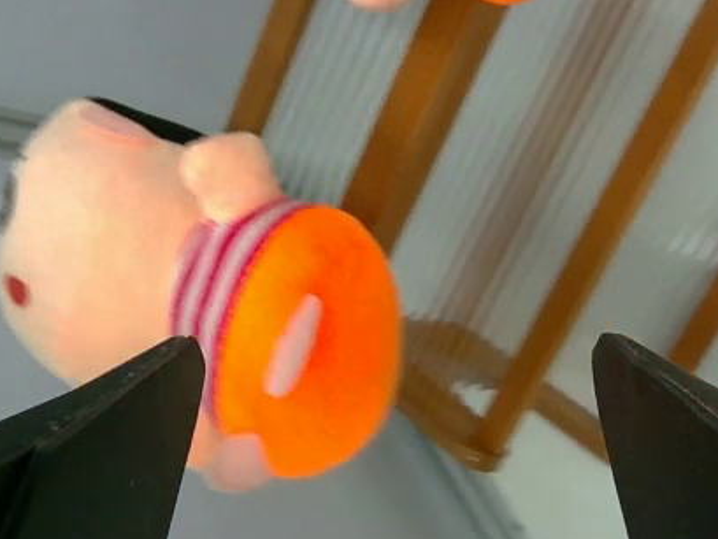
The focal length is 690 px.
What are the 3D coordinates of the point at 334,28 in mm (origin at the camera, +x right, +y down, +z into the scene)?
(-10, -103, 295)

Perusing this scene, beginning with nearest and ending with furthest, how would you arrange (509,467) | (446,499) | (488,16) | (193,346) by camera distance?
1. (193,346)
2. (488,16)
3. (509,467)
4. (446,499)

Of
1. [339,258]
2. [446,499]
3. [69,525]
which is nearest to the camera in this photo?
[69,525]

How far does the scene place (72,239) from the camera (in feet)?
0.76

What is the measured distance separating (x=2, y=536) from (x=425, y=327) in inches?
18.18

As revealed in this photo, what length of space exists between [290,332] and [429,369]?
0.26 m

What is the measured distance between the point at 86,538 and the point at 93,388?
24 millimetres

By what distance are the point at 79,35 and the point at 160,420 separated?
512mm

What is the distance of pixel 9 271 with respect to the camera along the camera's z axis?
25.0cm

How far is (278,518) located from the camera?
50.6cm

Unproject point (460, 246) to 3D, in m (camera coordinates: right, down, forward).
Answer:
(0.084, -0.019, 0.562)

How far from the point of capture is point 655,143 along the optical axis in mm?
332

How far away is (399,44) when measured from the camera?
0.27 meters

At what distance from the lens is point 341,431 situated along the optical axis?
223 millimetres

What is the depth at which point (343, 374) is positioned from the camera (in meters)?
0.22

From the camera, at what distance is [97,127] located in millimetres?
253

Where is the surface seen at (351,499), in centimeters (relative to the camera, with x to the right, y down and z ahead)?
(-0.5, 18.8, 56.2)

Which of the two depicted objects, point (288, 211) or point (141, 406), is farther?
point (288, 211)

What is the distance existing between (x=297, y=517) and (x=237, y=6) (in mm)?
431

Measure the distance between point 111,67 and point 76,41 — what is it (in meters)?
0.04

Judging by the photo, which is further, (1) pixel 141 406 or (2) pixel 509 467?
(2) pixel 509 467

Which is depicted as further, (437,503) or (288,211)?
(437,503)

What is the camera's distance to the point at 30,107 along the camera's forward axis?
58.2cm
